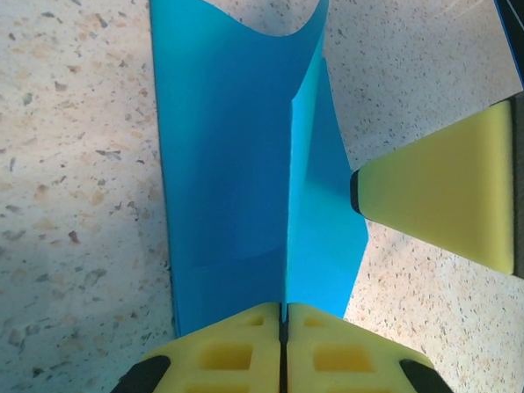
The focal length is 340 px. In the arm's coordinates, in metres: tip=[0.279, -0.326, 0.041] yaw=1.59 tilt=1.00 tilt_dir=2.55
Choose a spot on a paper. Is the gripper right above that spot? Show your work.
Paper: at (249, 195)
Going straight down, the gripper lands at: (224, 315)
Offset right in the image: about 0.009 m
Offset up in the image: about 0.044 m
Image right, in the arm's axes = (cos(yaw), sin(yaw)) = (cos(1.59), sin(1.59)) = (-0.019, 1.000)
Image up, in the arm's axes = (-sin(yaw), cos(yaw)) = (-1.000, -0.019)
Move = offset right * image right + offset up * image up = 0.009 * (-0.019, 1.000) + 0.044 * (-1.000, -0.019) = (-0.044, 0.008) m
Goal = tip + move = (0.279, -0.326) + (-0.044, 0.008) = (0.235, -0.318) m
Distance to move = sqrt((-0.044)^2 + 0.008^2) = 0.045 m
Lined up (within 0.02 m)? 0.045 >= 0.02, so no
